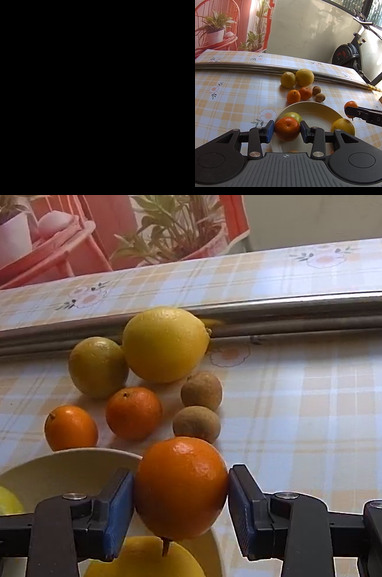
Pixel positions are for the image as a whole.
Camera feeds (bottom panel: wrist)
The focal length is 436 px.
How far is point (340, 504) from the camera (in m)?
0.213
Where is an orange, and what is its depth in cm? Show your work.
Position in the image: (182, 495)
Edge pixels: (161, 441), (201, 534)
Apparent size = √((201 − 161)² + (534 − 441)²) = 101 px
True size ≈ 3.1 cm
Depth = focal length × true size / apparent size = 436 × 3.1 / 101 = 13.4 cm
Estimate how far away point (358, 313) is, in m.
0.298
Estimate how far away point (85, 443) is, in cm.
27.6
